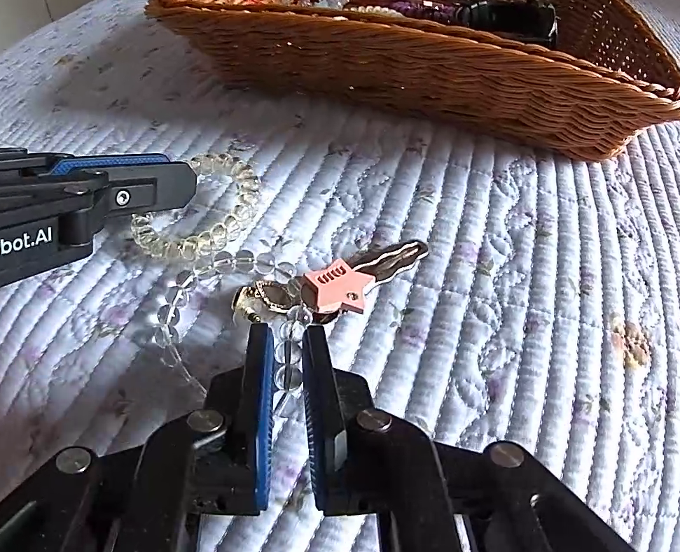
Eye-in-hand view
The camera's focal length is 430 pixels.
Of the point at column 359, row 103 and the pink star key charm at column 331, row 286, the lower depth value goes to the pink star key charm at column 331, row 286.
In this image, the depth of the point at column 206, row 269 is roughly 15 centimeters.
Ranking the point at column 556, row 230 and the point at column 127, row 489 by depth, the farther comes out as the point at column 556, row 230.
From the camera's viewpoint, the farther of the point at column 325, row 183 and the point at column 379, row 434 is the point at column 325, row 183.
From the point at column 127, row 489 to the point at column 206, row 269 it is 10 centimeters.
